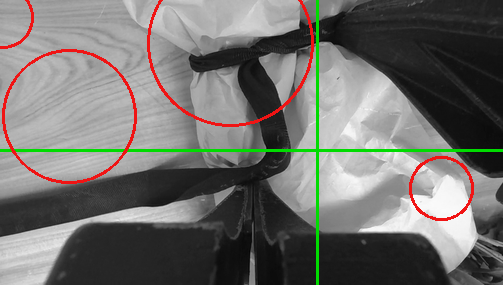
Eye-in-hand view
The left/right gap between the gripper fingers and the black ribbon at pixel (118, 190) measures 9 centimetres left.
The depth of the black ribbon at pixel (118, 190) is 16 centimetres.
